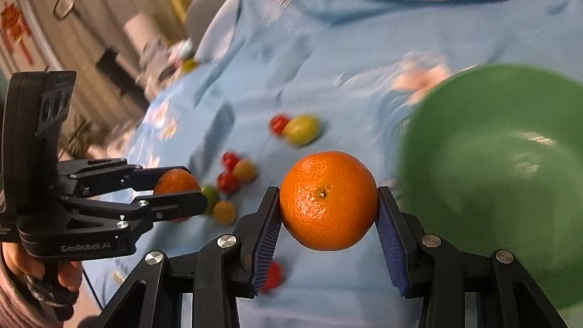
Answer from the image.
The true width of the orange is 0.04 m.
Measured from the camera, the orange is 0.10 m away.
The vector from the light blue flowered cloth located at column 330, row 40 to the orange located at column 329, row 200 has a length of 0.44 m.
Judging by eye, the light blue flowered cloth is 0.50 m from the camera.
